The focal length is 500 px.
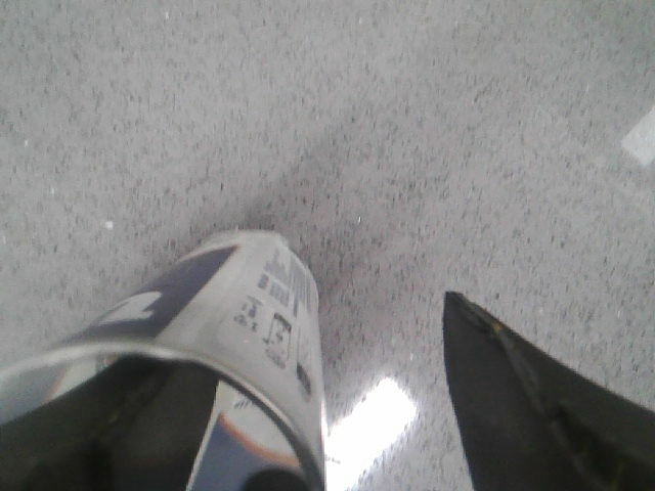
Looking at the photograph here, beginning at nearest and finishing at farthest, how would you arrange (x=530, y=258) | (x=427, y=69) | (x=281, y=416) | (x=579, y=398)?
(x=579, y=398) < (x=281, y=416) < (x=530, y=258) < (x=427, y=69)

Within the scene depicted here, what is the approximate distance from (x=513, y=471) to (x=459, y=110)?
29.6cm

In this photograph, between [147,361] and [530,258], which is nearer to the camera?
[147,361]

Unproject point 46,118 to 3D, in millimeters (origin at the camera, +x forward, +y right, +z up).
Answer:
(322, -179, 67)

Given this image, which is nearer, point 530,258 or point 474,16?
point 530,258

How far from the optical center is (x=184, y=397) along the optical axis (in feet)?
0.335

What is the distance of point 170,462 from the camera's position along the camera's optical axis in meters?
0.095

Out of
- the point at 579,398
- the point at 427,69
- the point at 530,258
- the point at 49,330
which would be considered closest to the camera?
the point at 579,398

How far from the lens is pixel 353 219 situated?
32.2cm

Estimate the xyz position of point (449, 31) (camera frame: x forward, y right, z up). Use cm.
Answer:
(36.7, 8.8, 13.9)

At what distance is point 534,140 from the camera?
1.146ft

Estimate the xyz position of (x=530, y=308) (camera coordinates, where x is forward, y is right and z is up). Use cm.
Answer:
(31.7, 12.7, -5.4)

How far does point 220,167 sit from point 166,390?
0.244 meters

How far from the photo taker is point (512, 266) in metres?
0.323

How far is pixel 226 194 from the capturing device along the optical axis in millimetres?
319

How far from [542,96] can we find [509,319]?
0.530 ft

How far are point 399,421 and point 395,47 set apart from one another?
9.83 inches

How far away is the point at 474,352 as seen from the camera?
0.345 feet

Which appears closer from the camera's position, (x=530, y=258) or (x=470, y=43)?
(x=530, y=258)

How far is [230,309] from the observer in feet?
0.425

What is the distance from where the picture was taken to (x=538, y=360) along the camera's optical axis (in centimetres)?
8.8

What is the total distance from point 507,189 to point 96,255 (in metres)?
0.264

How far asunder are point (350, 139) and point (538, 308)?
16.2 centimetres
